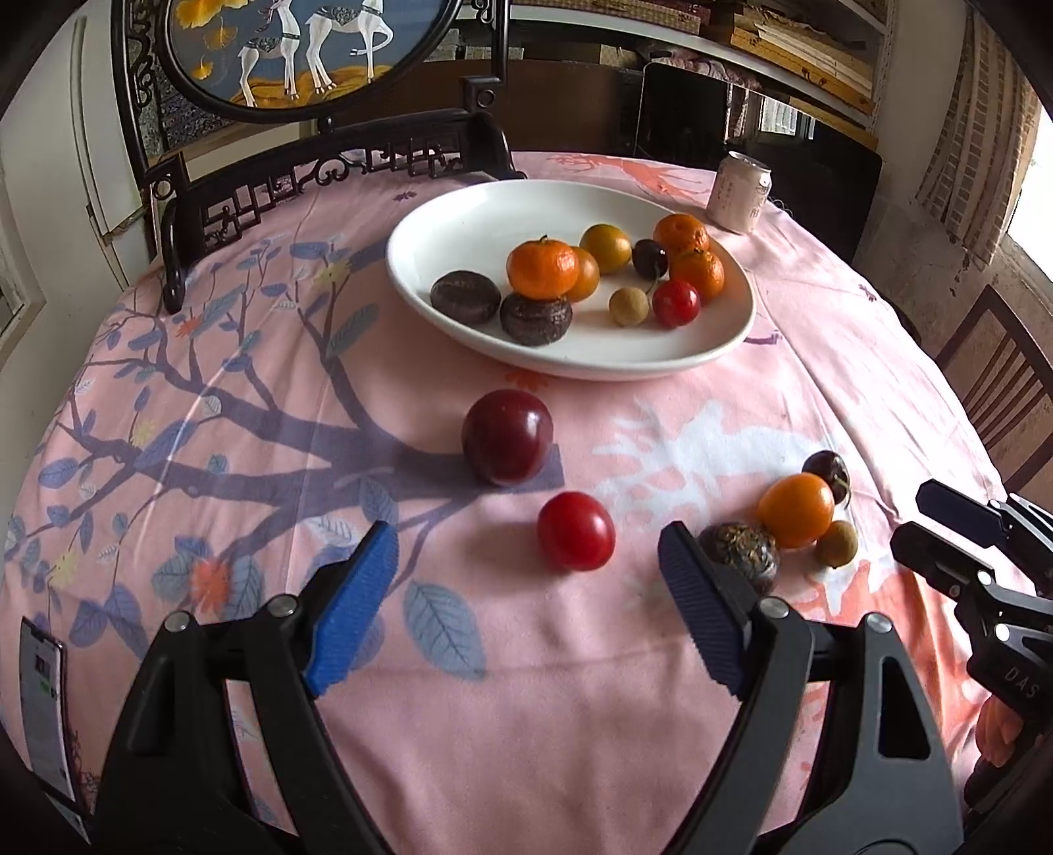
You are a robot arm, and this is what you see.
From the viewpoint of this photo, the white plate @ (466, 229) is 12 inches away.
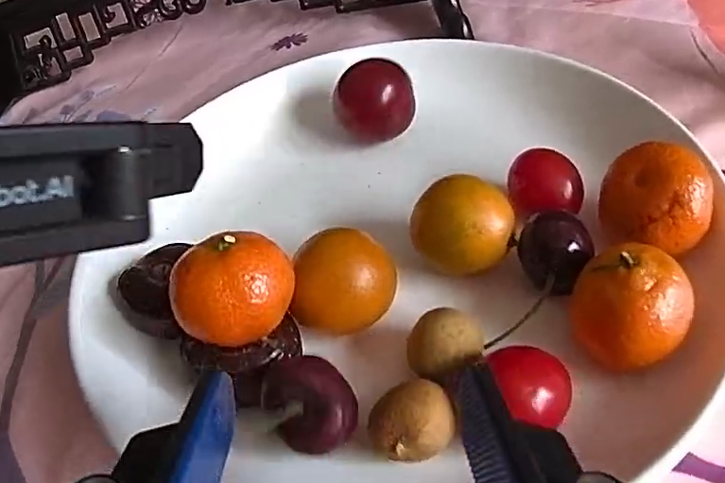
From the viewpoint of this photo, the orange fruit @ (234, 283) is 7 inches away.
